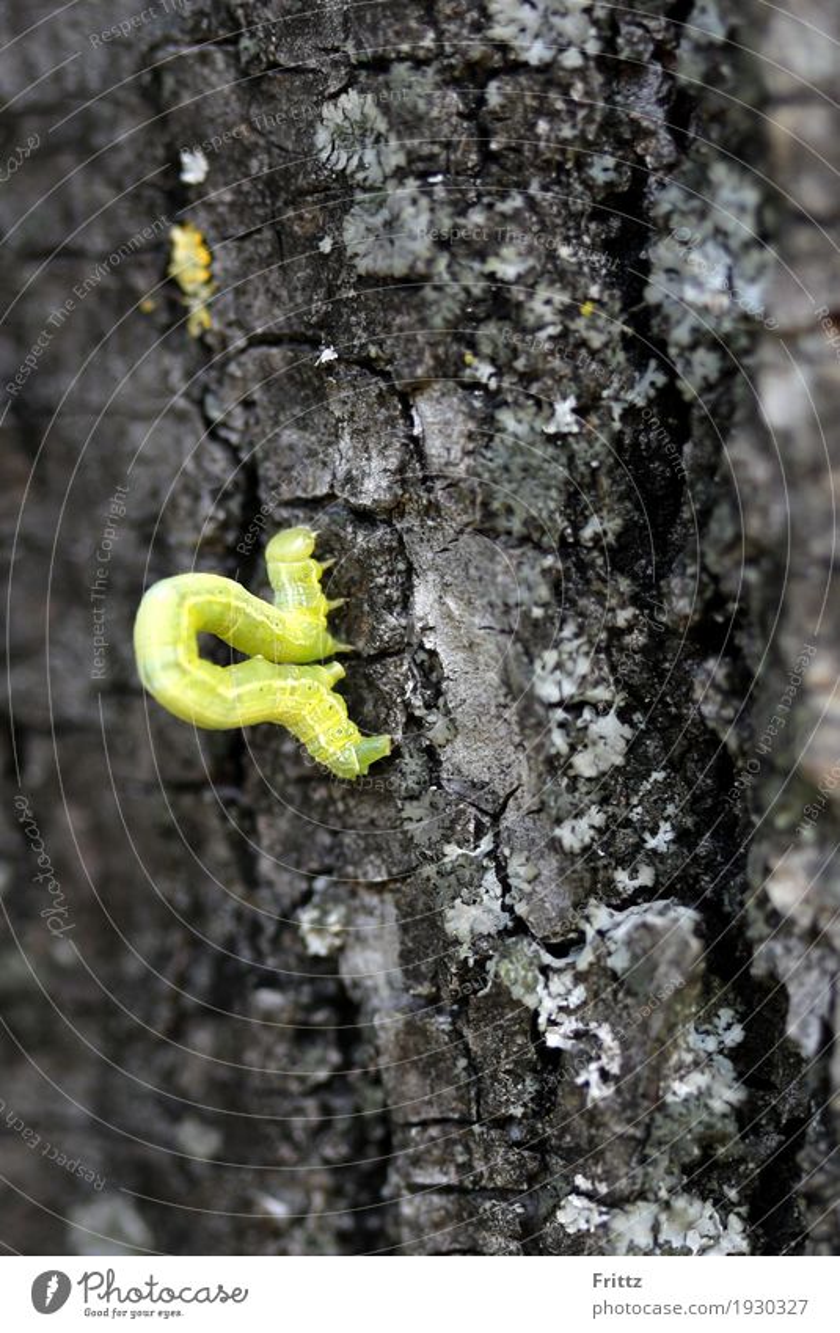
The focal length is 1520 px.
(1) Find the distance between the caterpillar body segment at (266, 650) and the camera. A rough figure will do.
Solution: Somewhere near 3 inches.
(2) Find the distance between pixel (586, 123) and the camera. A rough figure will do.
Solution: Somewhere near 3 inches.
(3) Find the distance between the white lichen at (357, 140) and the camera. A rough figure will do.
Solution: Somewhere near 3 inches.
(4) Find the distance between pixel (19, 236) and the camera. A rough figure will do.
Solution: Somewhere near 3 inches.
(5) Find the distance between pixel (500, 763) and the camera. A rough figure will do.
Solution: Somewhere near 3 inches.
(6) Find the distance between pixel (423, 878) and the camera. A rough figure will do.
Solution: Somewhere near 3 inches.
